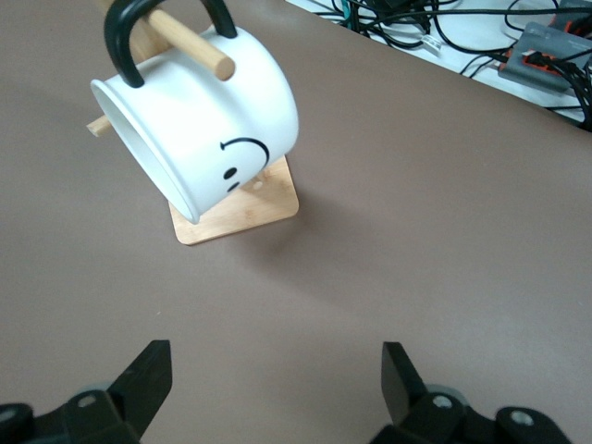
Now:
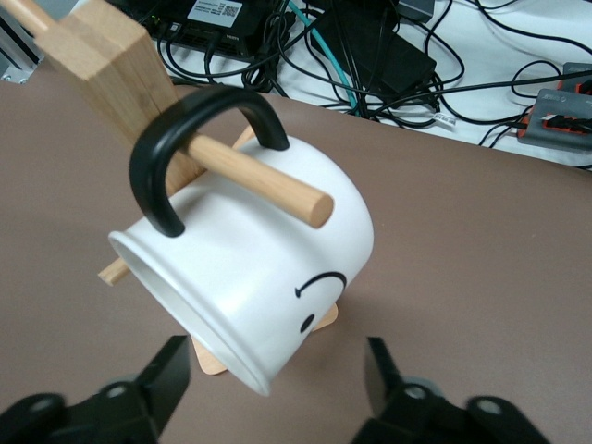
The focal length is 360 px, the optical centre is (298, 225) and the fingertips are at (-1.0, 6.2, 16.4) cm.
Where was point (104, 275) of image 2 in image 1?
[92, 126]
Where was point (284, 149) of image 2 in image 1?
[232, 37]
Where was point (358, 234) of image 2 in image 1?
[282, 113]
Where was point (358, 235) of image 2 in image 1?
[282, 114]
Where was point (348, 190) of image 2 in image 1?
[274, 73]
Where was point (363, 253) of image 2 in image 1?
[289, 134]
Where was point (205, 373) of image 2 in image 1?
[181, 243]
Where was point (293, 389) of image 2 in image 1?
[253, 265]
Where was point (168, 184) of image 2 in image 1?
[138, 49]
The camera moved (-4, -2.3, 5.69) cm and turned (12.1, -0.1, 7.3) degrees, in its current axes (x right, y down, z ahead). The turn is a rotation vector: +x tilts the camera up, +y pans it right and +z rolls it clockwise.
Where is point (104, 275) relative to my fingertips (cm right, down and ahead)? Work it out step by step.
Match in image 1: (92, 126)
Lens distortion: small
With the camera's turn undone = (92, 126) rotated by (-12.1, 0.1, -7.3) degrees = (93, 230)
Disparity in y = 230 − 275 = -45 px
Pixels from centre = 230 − 225 = 5 px
Depth = (focal length × move down − pixels from centre × move ahead) ÷ disparity = (360 × (-2.3) − 5 × 5.69) ÷ (-45) = (-828 − 28.45) ÷ (-45) = -856.45 ÷ (-45) = 19.0 cm
Right of the camera = (x − centre x) × depth ÷ focal length = (104 − 298) × 19.0 ÷ 360 = -10.2 cm
Down from the camera = (y − centre y) × depth ÷ focal length = (275 − 225) × 19.0 ÷ 360 = 2.6 cm
From the fingertips = (right, down, depth) − fingertips = (-10.2, 2.6, 19.0) − (-1.0, 6.2, 16.4) = (-9.2, -3.6, 2.6) cm
Is that point where the fingertips would close? no
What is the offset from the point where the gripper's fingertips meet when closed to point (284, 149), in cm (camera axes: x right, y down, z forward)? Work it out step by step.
Match in image 1: (232, 37)
Lens distortion: small
With the camera's turn undone = (232, 37) rotated by (-12.1, 0.1, -7.3) degrees = (221, 134)
Disparity in x = 221 − 284 = -63 px
Pixels from centre = 221 − 298 = -77 px
Depth = (focal length × move right − pixels from centre × move ahead) ÷ disparity = (360 × (-4) − (-77) × 5.69) ÷ (-63) = (-1440 − (-438.13)) ÷ (-63) = -1001.87 ÷ (-63) = 15.9 cm
Right of the camera = (x − centre x) × depth ÷ focal length = (284 − 298) × 15.9 ÷ 360 = -0.6 cm
Down from the camera = (y − centre y) × depth ÷ focal length = (149 − 225) × 15.9 ÷ 360 = -3.4 cm
From the fingertips = (right, down, depth) − fingertips = (-0.6, -3.4, 15.9) − (-1.0, 6.2, 16.4) = (0.4, -9.6, -0.5) cm
Is that point where the fingertips would close? no
